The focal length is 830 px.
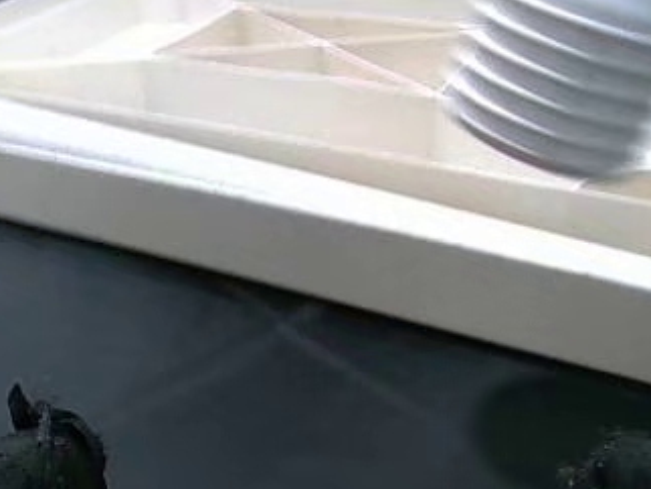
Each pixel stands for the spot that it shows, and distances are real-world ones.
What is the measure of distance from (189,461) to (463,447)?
0.073 m

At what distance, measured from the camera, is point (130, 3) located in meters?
0.549

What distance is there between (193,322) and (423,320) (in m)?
0.076

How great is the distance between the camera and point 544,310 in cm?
24.5

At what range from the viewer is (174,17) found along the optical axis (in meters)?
0.546

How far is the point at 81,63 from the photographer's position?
0.426m

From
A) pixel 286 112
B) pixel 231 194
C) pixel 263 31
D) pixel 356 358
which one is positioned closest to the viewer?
pixel 356 358

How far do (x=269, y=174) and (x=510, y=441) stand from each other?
13.4 cm

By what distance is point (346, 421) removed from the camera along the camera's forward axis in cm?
22.7

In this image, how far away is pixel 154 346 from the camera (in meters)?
0.259

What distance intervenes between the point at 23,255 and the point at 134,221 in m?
0.046

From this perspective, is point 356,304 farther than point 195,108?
No

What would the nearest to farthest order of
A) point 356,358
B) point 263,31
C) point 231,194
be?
point 356,358
point 231,194
point 263,31

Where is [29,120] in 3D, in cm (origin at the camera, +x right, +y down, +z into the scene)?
(-12.3, -5.1, 34.6)

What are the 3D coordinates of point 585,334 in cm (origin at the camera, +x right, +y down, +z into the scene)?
(7.6, 2.7, 24.1)

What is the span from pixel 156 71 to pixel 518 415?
26.7cm

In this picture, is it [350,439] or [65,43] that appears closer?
[350,439]

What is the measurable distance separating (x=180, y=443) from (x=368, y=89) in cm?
20.3

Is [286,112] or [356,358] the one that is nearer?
[356,358]

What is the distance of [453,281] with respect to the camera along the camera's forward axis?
256mm

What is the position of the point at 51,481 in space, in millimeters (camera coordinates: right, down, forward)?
(-29, 25, 84)

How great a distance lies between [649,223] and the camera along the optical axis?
264mm

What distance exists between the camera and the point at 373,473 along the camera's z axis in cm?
20.8
